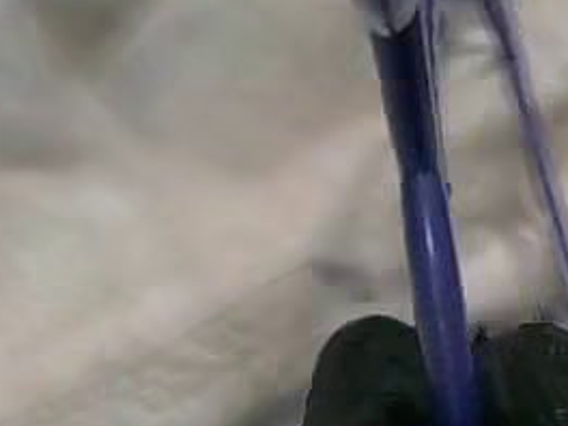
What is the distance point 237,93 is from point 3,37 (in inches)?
2.31

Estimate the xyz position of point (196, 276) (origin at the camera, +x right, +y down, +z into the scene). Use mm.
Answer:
(-19, 14, 193)

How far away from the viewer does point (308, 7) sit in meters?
0.256

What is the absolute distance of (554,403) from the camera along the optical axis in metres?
0.069

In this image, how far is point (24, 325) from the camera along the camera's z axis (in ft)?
0.607

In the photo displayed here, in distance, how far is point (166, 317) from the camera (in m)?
0.184

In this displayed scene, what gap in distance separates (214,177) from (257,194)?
0.013 m

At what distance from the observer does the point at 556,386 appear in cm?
7.1

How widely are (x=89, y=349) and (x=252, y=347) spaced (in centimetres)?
3.3

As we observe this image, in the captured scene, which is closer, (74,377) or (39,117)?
(74,377)

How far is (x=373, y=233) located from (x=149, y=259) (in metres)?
0.050

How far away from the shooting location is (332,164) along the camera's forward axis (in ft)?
0.714

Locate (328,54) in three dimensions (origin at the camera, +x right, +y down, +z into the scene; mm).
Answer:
(13, -42, 245)

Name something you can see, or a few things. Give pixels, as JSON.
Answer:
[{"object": "thin blue-purple hanger", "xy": [412, 128]}]

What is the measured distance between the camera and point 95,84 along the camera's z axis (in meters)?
0.240

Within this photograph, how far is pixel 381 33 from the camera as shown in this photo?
0.248ft
